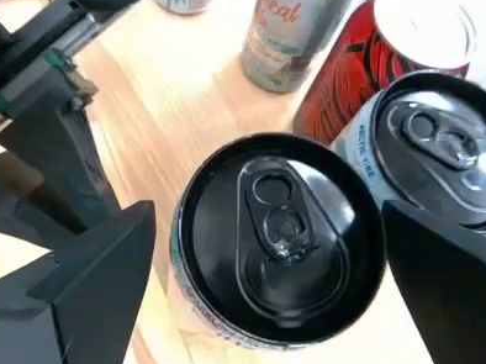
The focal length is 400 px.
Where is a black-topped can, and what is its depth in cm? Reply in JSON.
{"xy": [279, 236], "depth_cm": 10.1}
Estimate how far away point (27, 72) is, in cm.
13.2
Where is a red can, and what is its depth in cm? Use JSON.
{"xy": [408, 40], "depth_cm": 18.3}
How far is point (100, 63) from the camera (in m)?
0.29
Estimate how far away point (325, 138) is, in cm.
24.5
